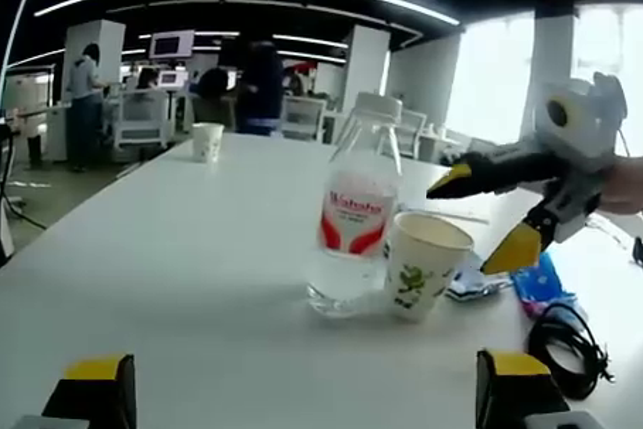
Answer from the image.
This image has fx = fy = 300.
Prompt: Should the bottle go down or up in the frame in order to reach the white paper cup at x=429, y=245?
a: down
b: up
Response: a

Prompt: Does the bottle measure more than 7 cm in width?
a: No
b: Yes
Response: a

